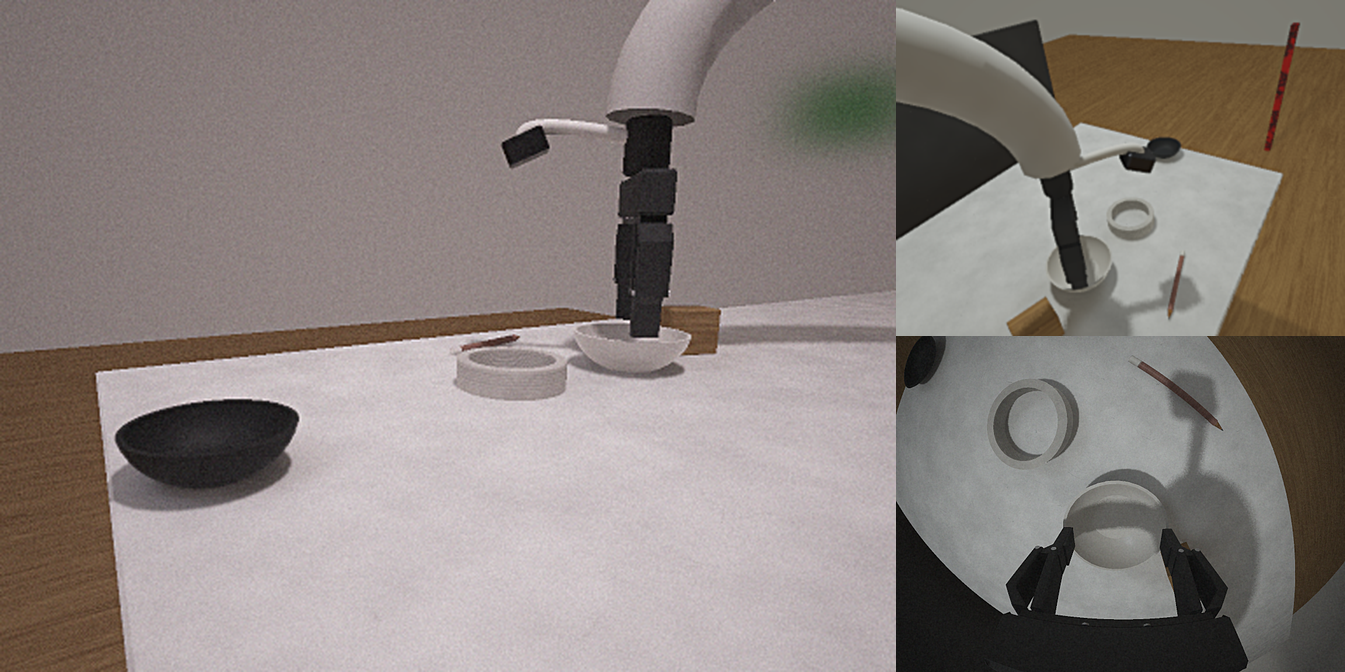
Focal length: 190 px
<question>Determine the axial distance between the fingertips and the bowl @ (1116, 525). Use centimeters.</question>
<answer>3.6 centimetres along the approach axis.</answer>
